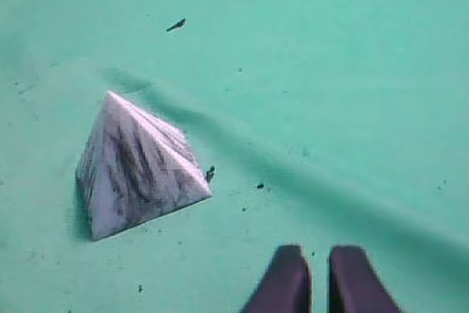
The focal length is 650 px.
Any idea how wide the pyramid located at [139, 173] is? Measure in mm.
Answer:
58
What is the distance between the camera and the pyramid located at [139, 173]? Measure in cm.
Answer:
31.6
